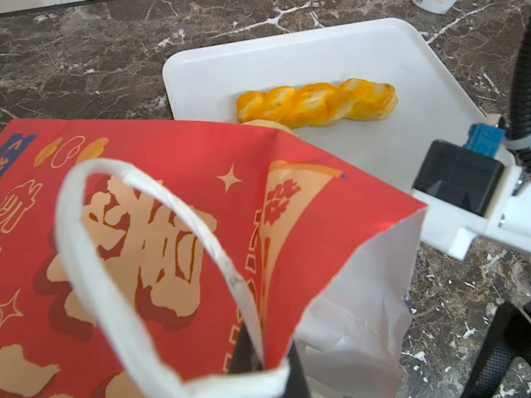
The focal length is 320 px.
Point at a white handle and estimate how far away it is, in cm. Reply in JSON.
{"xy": [215, 392], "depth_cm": 6.5}
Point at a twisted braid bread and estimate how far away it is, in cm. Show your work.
Location: (319, 104)
Edge pixels: (237, 113), (396, 95)
Span in pixels = sqrt((396 - 237)^2 + (113 - 95)^2) = 160 px
Actual span ≈ 19.3 cm
Depth = focal length * actual span / span in pixels = 320 * 19.3 / 160 = 38.6 cm
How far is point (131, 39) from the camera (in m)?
0.413
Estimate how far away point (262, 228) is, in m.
0.101
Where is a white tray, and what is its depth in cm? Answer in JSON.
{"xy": [379, 50], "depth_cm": 46.5}
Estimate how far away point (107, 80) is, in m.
0.377
